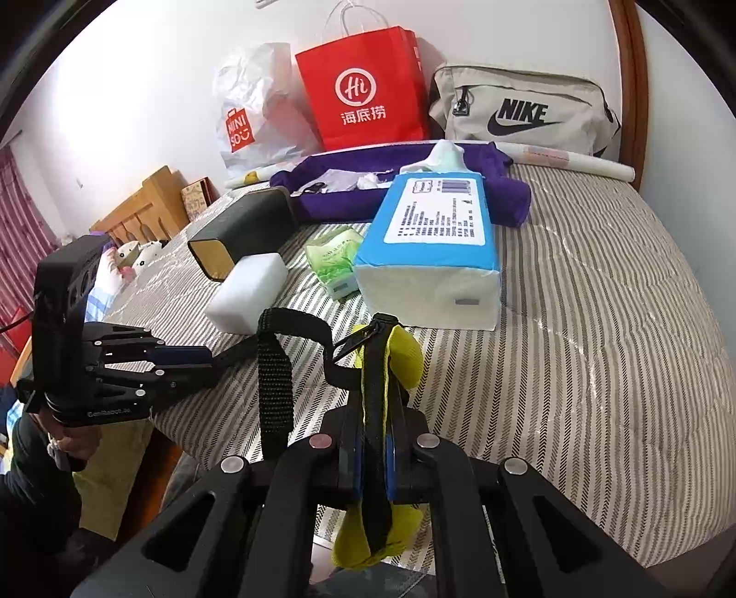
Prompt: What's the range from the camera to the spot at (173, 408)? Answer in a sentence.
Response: The spot at (173, 408) is at a depth of 19.3 cm.

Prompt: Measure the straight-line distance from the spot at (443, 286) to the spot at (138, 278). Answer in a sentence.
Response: As the crow flies, the spot at (443, 286) to the spot at (138, 278) is 57.6 cm.

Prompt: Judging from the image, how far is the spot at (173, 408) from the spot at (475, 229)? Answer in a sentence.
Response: In the real scene, the spot at (173, 408) and the spot at (475, 229) are separated by 28.0 cm, point to point.

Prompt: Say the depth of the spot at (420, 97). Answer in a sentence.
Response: The depth of the spot at (420, 97) is 43.3 cm.

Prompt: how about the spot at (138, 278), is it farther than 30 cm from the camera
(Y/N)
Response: Y.

